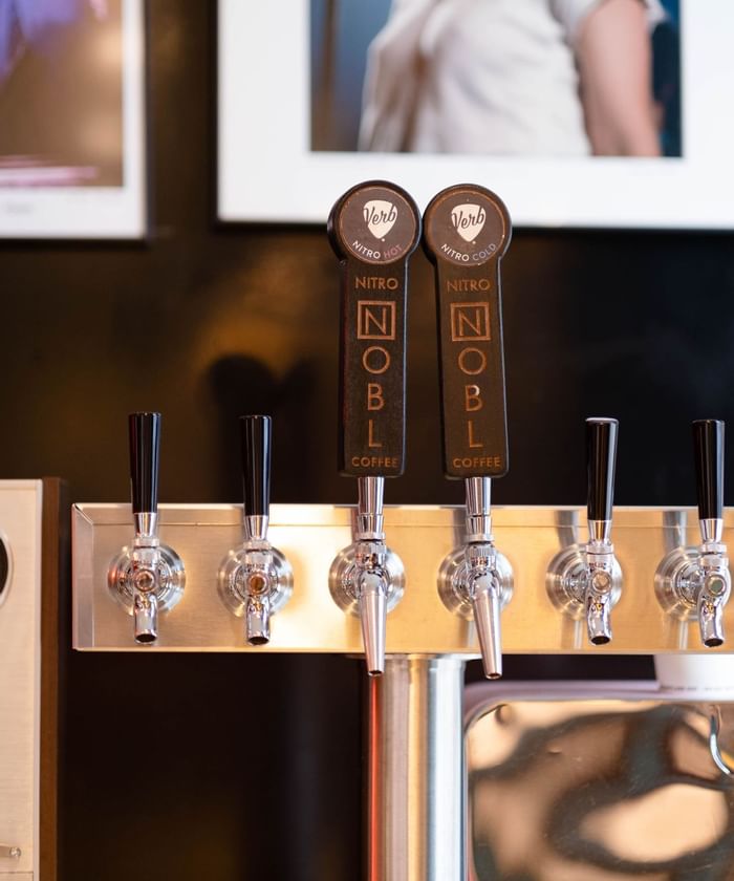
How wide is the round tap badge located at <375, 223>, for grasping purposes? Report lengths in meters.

I'd put it at 0.063 meters.

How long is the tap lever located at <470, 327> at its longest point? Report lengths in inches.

That's around 8.0 inches.

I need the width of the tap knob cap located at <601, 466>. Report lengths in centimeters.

Probably around 2.0 centimeters.

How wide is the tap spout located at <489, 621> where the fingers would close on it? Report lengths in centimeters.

1.7 centimeters wide.

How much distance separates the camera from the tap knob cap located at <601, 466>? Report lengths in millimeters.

Approximately 1172 millimeters.

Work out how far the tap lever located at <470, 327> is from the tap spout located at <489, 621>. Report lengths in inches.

~8.0 inches

